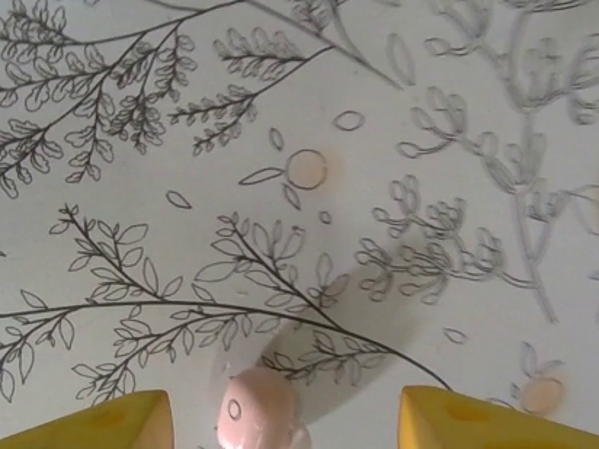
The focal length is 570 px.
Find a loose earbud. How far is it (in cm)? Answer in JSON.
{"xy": [259, 420], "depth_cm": 12.0}
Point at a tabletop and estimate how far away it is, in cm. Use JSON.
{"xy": [464, 71], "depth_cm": 12.6}
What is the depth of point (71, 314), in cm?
11.7
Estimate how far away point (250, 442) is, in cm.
12.1
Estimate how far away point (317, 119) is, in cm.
12.1
